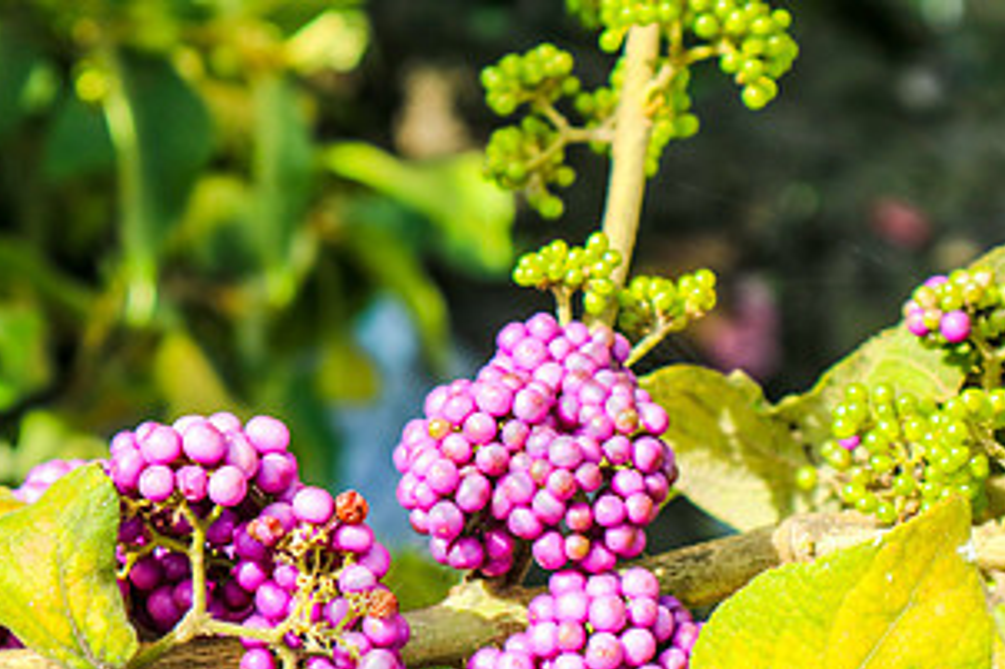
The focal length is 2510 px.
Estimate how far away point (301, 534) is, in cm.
23.0
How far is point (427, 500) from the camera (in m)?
0.239
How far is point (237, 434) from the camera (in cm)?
23.3
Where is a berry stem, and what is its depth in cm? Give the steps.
Pixel: (630, 151)
Endpoints: (610, 321), (643, 24)
Size in the image = √((643 − 610)² + (321 − 24)²) = 299 px
Real size ≈ 3.2 cm
Depth = focal length × real size ÷ size in the image = 2510 × 3.2 ÷ 299 = 26.9 cm
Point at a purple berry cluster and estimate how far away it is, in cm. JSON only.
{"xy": [257, 597], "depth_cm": 23.3}
